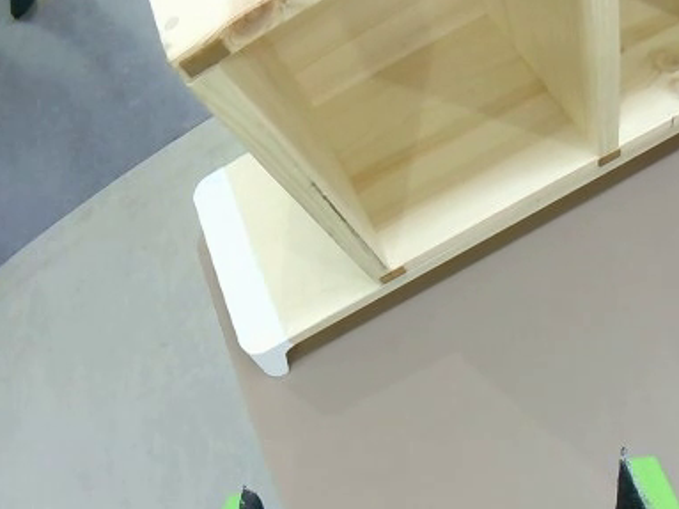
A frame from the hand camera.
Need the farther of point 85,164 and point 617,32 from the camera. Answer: point 85,164
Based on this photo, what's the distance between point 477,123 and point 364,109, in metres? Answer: approx. 0.10 m
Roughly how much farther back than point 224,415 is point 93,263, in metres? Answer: approx. 0.34 m
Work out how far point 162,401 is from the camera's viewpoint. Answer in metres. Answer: approx. 1.53 m
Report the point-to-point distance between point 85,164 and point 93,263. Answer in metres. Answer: approx. 0.37 m
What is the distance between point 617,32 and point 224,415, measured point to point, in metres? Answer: approx. 1.29 m
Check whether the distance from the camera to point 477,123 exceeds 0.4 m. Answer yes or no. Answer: yes
